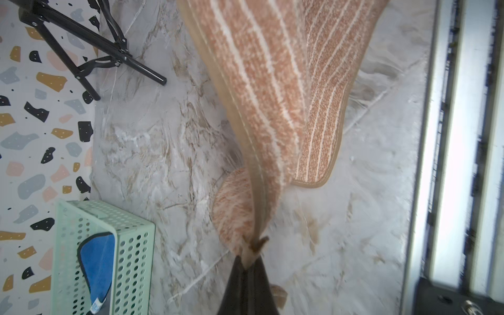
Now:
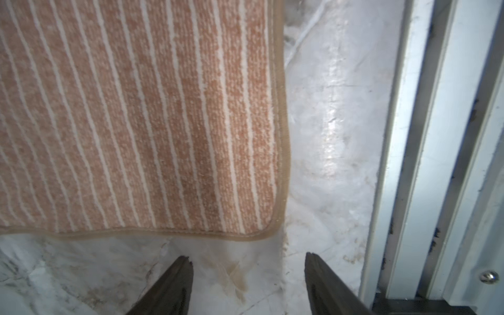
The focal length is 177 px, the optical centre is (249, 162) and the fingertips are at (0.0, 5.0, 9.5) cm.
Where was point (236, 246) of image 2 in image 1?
[318, 207]
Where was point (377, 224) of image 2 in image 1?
[418, 210]
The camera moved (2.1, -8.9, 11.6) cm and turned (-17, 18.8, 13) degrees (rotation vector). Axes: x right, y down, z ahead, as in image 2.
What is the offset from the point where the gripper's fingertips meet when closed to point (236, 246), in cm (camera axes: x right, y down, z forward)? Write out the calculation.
Same point in image 1: (318, 207)
Lens distortion: small
Without the rotation = (318, 207) rotated by (17, -18.8, -13) degrees = (258, 143)
Parallax in y = 143 - 246 = -103 px
Pixels from centre = 143 - 162 = -19 px
Depth = (focal length × move down - pixels from centre × move ahead) / parallax = (177 × (-8.9) - (-19) × 11.6) / (-103) = (-1575.3 - (-220.4)) / (-103) = -1354.9 / (-103) = 13.2 cm
Right of the camera ≈ -1.0 cm
Down from the camera ≈ 5.9 cm
Offset = (right, down, depth) - fingertips = (-1.0, 5.9, 13.2) - (0.0, 5.0, 9.5) = (-1.0, 0.9, 3.7) cm
Is that point where the fingertips would close? no
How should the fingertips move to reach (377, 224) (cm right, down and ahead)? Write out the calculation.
Same point in image 1: (418, 210)
Lens distortion: small
Without the rotation = (418, 210) rotated by (17, -18.8, -13) degrees = (330, 127)
Parallax in y = 127 - 224 = -97 px
Pixels from centre = 127 - 162 = -35 px
Depth = (focal length × move down - pixels from centre × move ahead) / parallax = (177 × (-8.9) - (-35) × 11.6) / (-97) = (-1575.3 - (-406)) / (-97) = -1169.3 / (-97) = 12.1 cm
Right of the camera ≈ 8.8 cm
Down from the camera ≈ 4.0 cm
Offset = (right, down, depth) - fingertips = (8.8, 4.0, 12.1) - (0.0, 5.0, 9.5) = (8.8, -1.0, 2.6) cm
Is that point where the fingertips would close? no
